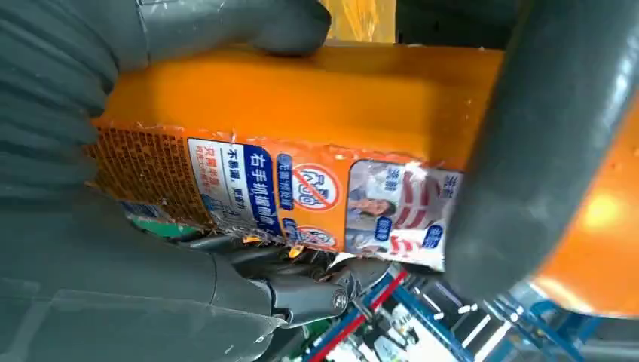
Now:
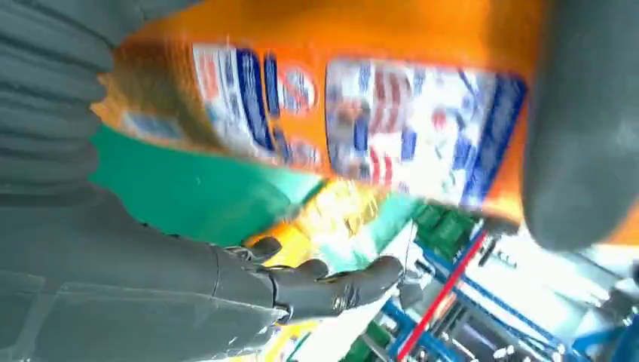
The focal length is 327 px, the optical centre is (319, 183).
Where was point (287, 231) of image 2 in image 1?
hidden
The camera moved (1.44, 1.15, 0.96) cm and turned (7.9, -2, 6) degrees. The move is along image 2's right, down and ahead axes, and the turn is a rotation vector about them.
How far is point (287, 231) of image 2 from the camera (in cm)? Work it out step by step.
Same point in image 1: hidden, so can't triangulate
Depth ≈ 40.8 cm
